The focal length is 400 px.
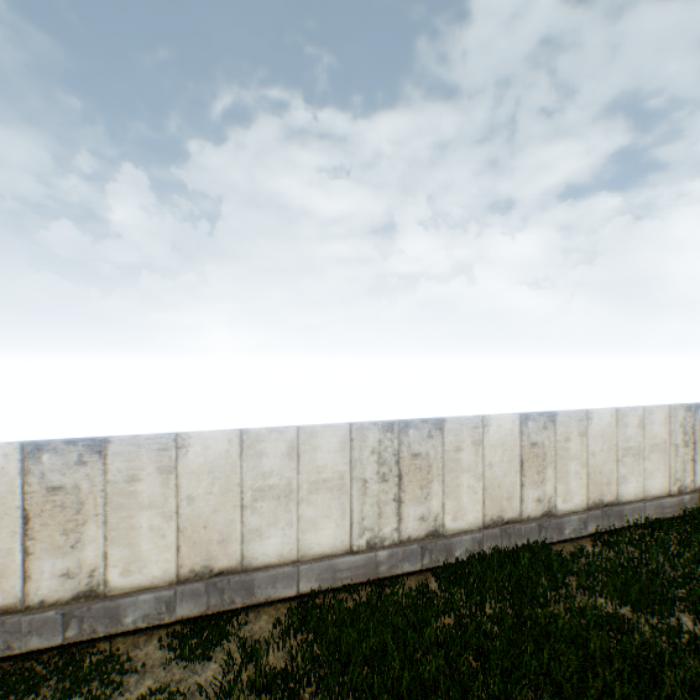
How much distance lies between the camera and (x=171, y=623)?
7733 millimetres

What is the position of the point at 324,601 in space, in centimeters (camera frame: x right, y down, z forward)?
(-53, 530, 805)

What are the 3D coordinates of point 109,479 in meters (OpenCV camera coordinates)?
(-4.50, 2.48, 7.36)

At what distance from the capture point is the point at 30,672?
21.1ft

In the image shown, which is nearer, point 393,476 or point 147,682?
point 147,682

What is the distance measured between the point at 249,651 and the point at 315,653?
1.11 metres

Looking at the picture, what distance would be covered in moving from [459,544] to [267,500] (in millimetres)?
5088

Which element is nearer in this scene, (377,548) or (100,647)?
(100,647)

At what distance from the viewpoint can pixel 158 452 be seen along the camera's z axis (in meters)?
7.65

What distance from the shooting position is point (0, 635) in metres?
6.68

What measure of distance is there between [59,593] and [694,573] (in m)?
13.5

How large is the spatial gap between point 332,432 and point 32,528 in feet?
18.7

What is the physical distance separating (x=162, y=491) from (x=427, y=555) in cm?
630

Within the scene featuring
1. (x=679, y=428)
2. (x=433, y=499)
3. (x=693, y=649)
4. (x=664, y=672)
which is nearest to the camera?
(x=664, y=672)

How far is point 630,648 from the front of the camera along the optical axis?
6707 millimetres

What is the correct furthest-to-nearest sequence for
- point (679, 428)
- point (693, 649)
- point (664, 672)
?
point (679, 428), point (693, 649), point (664, 672)

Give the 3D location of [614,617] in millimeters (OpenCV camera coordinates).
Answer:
(5249, 5383, 7627)

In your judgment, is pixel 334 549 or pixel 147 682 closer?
pixel 147 682

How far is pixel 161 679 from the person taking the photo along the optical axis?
6351 millimetres

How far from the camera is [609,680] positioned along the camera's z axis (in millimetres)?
6005

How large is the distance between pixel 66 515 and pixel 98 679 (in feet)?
8.95

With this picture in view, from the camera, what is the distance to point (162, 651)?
699 centimetres

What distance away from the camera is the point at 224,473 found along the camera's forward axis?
8038mm
